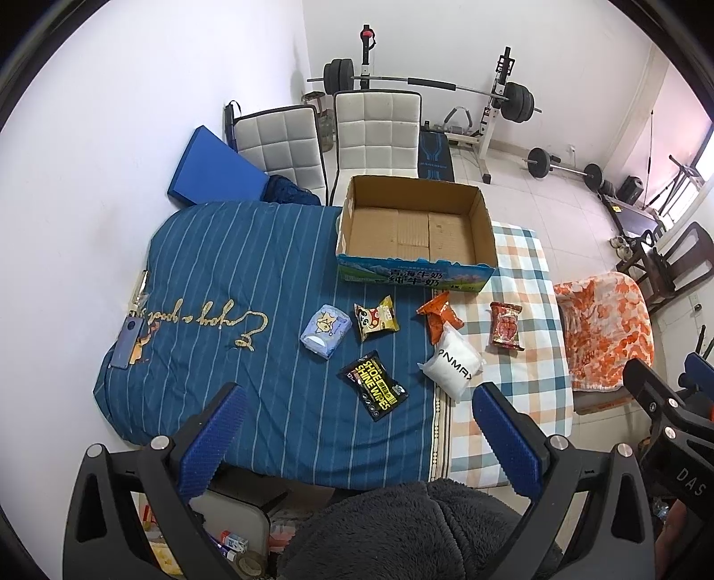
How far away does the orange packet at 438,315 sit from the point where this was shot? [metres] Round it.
0.53
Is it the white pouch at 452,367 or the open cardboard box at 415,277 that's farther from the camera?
open cardboard box
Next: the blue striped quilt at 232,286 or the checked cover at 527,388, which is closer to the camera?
checked cover
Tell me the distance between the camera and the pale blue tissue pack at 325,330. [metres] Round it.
0.54
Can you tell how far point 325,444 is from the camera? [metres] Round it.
0.46
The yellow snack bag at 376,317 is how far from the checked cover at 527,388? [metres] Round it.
0.37
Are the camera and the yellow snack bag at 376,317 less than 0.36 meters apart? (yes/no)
No.
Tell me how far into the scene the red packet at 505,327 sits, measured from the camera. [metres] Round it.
0.53
